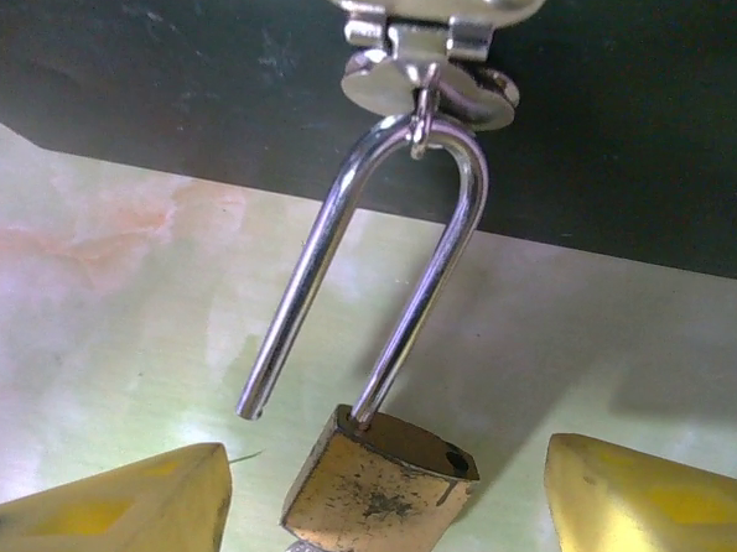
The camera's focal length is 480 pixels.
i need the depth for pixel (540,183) Looks like 0.088 m.
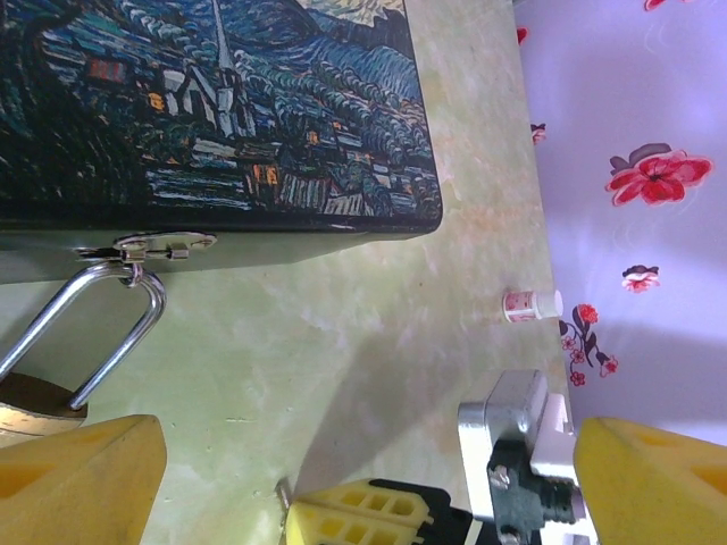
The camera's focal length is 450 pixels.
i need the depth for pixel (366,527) Looks like 0.178 m.
